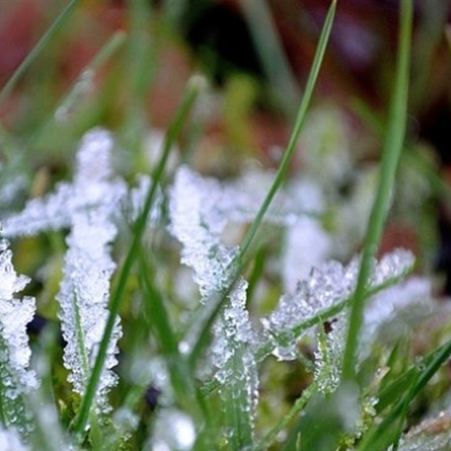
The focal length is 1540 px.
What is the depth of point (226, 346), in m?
0.22
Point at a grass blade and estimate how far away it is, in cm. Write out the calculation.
Position in the image: (133, 253)
Endpoints: (76, 439), (194, 76)
Size in pixels = √((194 − 76)² + (439 − 76)²) = 382 px
Actual size ≈ 5.3 cm
Distance = focal length × actual size / size in pixels = 1540 × 5.3 / 382 = 21.4 cm
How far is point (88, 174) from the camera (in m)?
0.30
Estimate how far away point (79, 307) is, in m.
0.23
